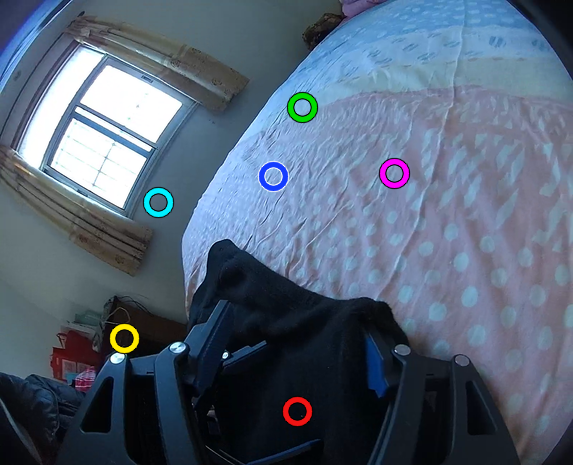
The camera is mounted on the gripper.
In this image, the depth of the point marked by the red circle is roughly 113 millimeters.
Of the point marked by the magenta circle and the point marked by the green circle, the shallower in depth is the point marked by the magenta circle.
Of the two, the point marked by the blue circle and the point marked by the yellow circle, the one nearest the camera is the point marked by the blue circle.
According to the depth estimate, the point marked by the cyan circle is 1301 millimeters from the camera.
